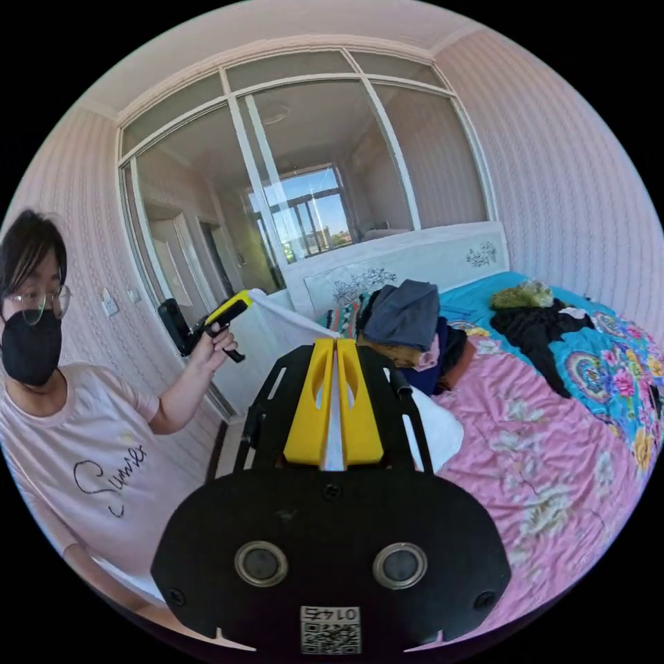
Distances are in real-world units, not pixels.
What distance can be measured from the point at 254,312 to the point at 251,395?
2.179 feet

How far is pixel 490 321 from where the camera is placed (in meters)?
0.744

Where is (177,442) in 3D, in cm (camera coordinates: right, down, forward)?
(-98.2, 65.1, 90.2)

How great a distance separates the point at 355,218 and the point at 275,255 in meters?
0.518

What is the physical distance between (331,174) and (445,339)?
3.560 ft

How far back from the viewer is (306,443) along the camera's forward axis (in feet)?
0.205

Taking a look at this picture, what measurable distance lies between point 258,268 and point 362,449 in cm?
122.1

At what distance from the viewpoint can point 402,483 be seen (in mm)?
45

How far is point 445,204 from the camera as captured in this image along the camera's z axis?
1039 mm

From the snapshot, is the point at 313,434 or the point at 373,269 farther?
the point at 373,269

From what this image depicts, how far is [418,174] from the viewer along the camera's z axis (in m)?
0.948

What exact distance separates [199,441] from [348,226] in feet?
5.746

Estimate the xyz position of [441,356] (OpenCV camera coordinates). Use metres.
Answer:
(0.333, 0.049, 0.526)

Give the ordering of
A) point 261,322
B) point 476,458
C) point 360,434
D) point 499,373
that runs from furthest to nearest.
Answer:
point 261,322, point 499,373, point 476,458, point 360,434

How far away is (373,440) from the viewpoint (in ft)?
0.205

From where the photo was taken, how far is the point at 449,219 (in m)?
1.071

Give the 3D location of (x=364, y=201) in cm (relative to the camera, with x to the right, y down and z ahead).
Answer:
(19.9, -83.0, 98.0)

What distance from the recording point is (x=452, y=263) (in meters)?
1.047

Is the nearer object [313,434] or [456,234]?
[313,434]

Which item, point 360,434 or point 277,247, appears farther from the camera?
point 277,247

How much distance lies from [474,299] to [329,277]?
2.846 feet

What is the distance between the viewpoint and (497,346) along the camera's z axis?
60.4 cm

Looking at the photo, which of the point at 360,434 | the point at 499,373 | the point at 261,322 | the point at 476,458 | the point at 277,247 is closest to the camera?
the point at 360,434
